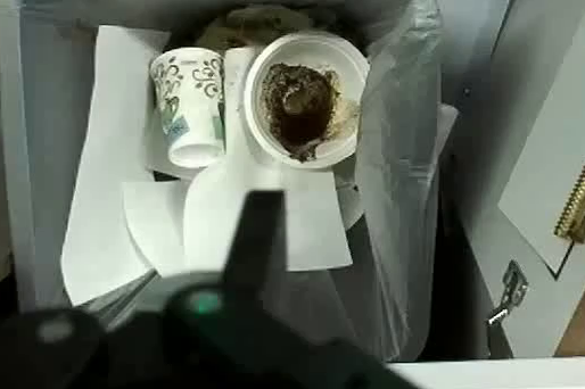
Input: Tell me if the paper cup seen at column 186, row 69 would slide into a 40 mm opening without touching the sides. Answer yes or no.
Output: No.
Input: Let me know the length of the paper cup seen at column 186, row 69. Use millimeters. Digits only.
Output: 133
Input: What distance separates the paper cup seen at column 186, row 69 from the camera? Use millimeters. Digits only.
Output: 926
